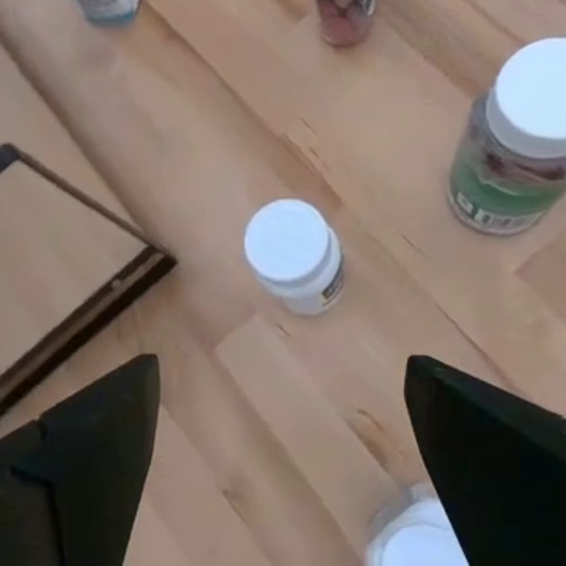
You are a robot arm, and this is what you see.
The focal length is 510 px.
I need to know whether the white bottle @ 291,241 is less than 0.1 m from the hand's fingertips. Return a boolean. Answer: False
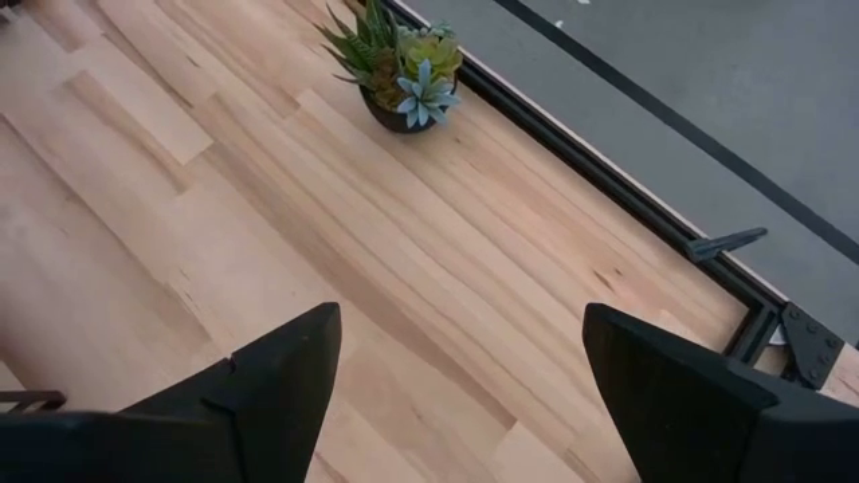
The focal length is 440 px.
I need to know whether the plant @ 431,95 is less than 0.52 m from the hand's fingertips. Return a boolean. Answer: True
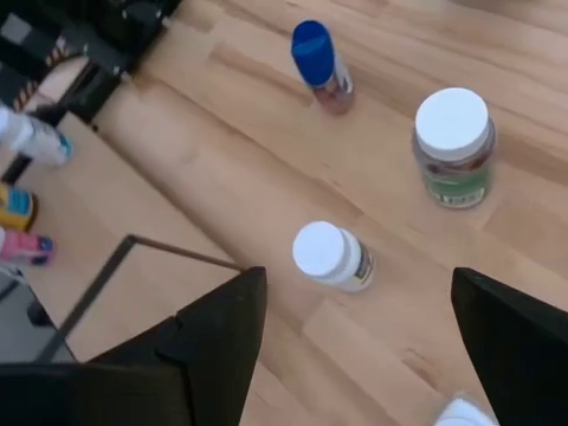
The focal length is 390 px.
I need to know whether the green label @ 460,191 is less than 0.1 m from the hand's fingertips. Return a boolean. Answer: False
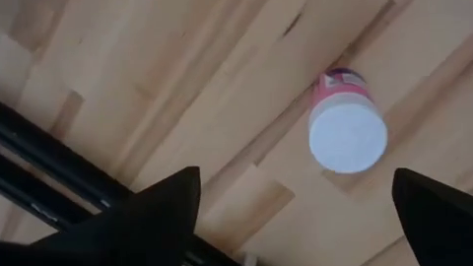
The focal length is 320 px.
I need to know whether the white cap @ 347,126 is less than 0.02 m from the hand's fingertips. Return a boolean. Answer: False
